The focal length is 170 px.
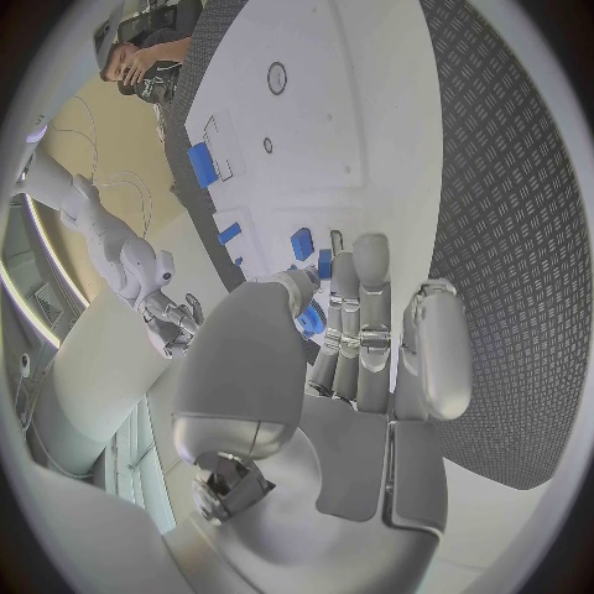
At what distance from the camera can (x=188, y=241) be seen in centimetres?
128.3

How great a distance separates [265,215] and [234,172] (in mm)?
62

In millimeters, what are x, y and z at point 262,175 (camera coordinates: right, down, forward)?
(-42, -112, 170)

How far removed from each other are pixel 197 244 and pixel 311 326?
57.55 inches

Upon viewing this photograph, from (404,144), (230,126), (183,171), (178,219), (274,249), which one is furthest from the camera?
(178,219)

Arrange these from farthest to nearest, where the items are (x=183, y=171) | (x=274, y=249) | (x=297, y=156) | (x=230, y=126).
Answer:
(x=183, y=171)
(x=274, y=249)
(x=230, y=126)
(x=297, y=156)

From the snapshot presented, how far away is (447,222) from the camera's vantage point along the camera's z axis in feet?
0.27

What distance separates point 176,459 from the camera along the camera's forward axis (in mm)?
763

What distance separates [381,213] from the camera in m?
0.11

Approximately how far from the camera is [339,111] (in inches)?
3.31

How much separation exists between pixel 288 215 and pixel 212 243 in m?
0.44

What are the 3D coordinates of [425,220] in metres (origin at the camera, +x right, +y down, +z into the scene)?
(0.084, -0.042, 0.091)

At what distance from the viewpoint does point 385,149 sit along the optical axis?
84 millimetres

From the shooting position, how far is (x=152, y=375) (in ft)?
2.95

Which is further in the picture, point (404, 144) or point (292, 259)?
point (292, 259)

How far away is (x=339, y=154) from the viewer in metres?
0.10

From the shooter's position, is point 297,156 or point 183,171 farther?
point 183,171

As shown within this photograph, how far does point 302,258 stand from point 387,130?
0.12 m

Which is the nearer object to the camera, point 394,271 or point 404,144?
point 404,144

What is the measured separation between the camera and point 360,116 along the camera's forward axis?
8.1 centimetres

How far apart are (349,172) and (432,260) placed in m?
0.08

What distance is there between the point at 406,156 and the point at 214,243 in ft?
1.76

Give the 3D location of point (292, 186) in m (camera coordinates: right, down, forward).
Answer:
(-0.007, -0.087, 0.149)
